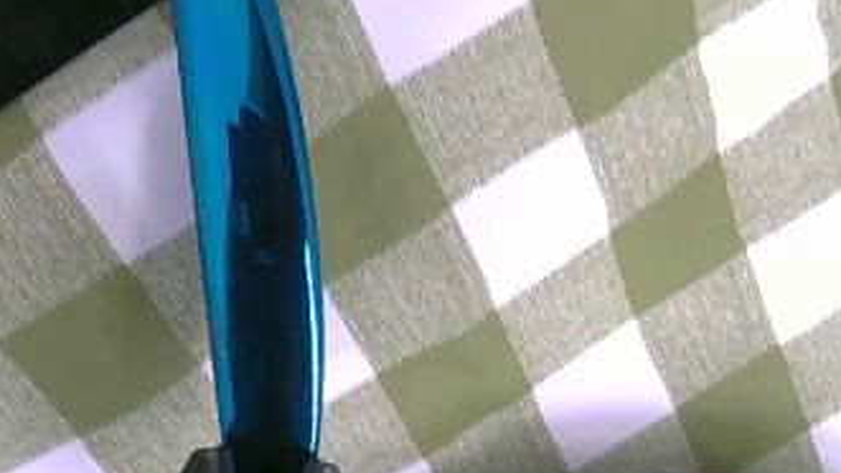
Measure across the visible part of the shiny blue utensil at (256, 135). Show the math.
Physical size ≈ 1.6 cm
Endpoints: (188, 141), (302, 132)
Size in the image = √((302 - 188)² + (141 - 132)²) = 114 px
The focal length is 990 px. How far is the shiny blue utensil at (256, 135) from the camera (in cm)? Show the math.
Distance = focal length · physical size / size in the image = 990 · 1.6 / 114 = 13.9 cm
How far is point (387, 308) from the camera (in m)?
0.18
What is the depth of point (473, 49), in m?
0.16
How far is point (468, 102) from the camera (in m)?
0.16
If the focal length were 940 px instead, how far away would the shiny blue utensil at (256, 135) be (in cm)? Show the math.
Distance = focal length · physical size / size in the image = 940 · 1.6 / 114 = 13.2 cm
